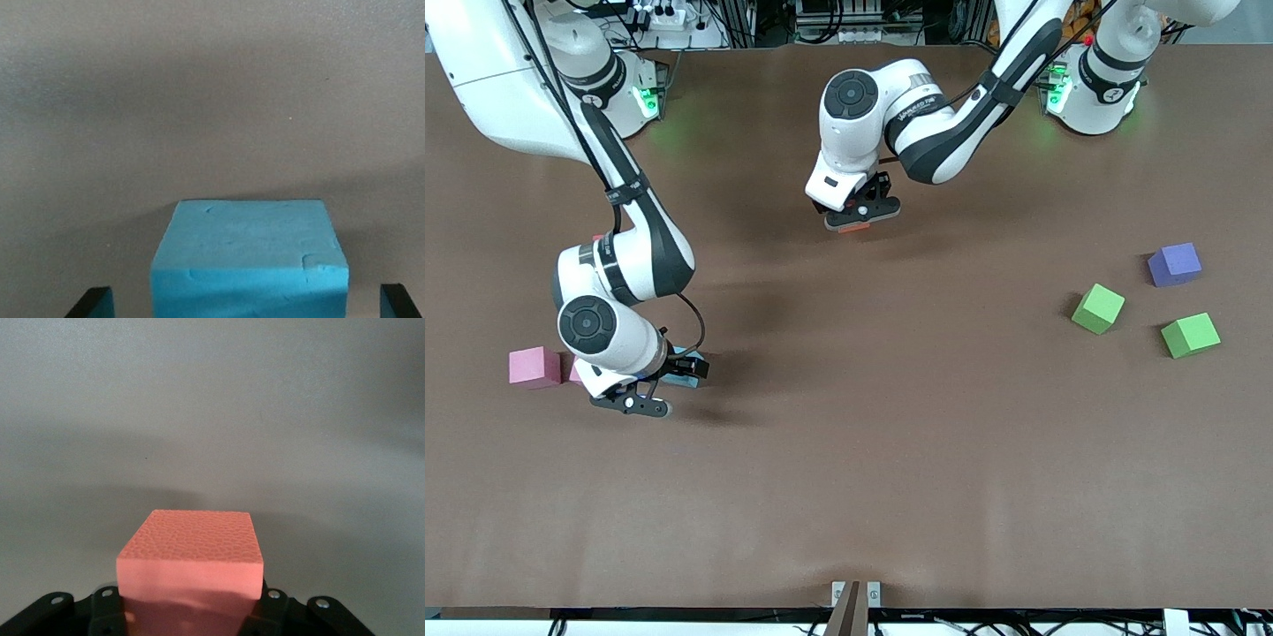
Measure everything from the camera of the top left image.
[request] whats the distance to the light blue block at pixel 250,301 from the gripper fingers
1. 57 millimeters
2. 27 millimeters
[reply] 2.
